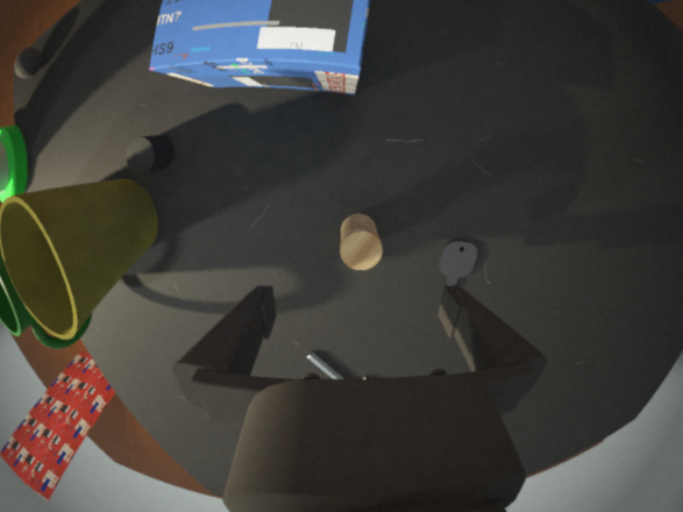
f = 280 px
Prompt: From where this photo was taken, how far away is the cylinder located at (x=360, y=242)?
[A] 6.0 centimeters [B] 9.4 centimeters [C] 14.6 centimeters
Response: C

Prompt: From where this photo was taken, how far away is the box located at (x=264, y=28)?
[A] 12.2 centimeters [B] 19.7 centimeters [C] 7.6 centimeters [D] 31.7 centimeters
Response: C

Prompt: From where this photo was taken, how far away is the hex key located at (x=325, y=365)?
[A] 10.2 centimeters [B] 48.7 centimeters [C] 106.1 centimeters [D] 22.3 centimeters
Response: D

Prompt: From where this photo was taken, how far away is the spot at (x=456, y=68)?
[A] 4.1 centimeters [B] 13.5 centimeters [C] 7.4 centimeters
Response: B

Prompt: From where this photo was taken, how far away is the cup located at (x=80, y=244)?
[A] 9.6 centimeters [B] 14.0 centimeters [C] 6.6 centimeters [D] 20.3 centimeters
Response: A

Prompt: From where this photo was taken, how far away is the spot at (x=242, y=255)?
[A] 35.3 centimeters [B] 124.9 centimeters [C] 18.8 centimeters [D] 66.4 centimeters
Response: C

